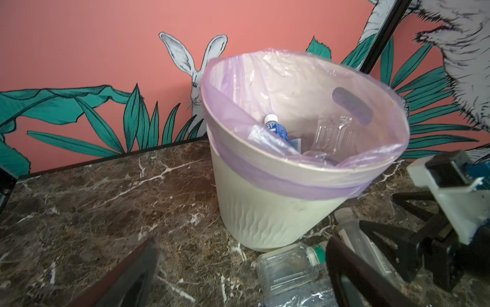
To correct an aim that landed on the blue label near [278, 127] when the bottle near [356, 240] was the target, which way in the image should it move, left or right? -> Right.
If I nudge the blue label near [278, 127] away from the bottle near [356, 240], which way does it travel in the photo, right or left? -> Left.
